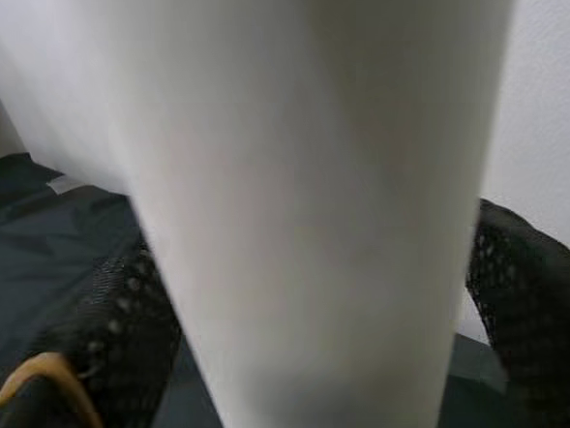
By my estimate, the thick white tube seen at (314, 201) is 5 centimetres from the camera.
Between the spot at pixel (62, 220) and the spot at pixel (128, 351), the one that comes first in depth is the spot at pixel (128, 351).
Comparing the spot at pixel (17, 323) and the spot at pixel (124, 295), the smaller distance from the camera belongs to the spot at pixel (124, 295).
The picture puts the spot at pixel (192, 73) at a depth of 4 centimetres.
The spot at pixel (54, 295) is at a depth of 31 centimetres.
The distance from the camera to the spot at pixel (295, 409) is 6 centimetres.
